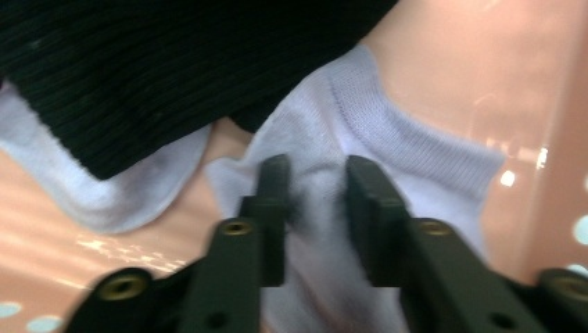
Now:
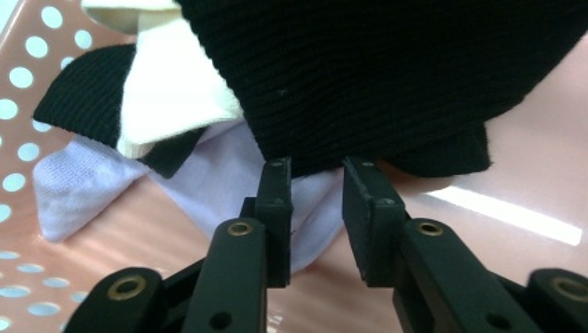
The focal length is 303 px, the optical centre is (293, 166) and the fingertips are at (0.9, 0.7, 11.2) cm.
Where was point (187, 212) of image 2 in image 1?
[22, 163]
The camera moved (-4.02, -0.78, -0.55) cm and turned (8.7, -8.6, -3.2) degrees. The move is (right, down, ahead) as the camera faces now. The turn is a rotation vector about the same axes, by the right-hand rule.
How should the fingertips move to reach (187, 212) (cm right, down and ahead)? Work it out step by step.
Match in image 1: (22, 163)
Lens distortion: small
With the camera's turn undone = (22, 163) rotated by (-8.7, 8.6, 3.2) degrees = (93, 195)
Parallax in x = 93 - 187 = -94 px
Pixels from centre = 93 - 293 = -200 px
Depth = (focal length × move right - pixels from centre × move ahead) / parallax = (303 × (-4.02) - (-200) × (-0.55)) / (-94) = (-1218.06 - 110) / (-94) = -1328.06 / (-94) = 14.1 cm
Right of the camera = (x - centre x) × depth / focal length = (187 - 293) × 14.1 / 303 = -4.9 cm
Down from the camera = (y - centre y) × depth / focal length = (212 - 166) × 14.1 / 303 = 2.1 cm
From the fingertips = (right, down, depth) - fingertips = (-4.9, 2.1, 14.1) - (0.9, 0.7, 11.2) = (-5.8, 1.4, 2.9) cm
Would the fingertips close on that exact spot? no
